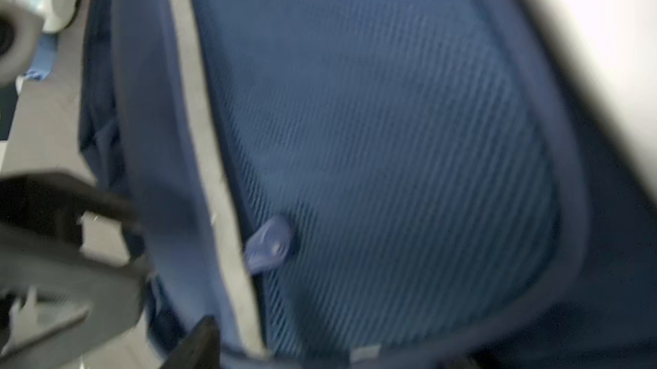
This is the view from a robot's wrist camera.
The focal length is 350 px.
Assume the grey reflective strip stays where it is. Does the gripper need to move right to align with it? Return JSON. -> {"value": false}
quick one: does the grey reflective strip move right or left to get to the bag at (371, 173)? Return JSON. -> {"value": "right"}
which vertical way in the frame should the gripper move to stay clear of the bag at (371, 173)? Return JSON. -> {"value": "down"}
Which way in the image, up or down, should the robot move the grey reflective strip to put it at the bag at (371, 173)? Return JSON. -> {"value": "up"}
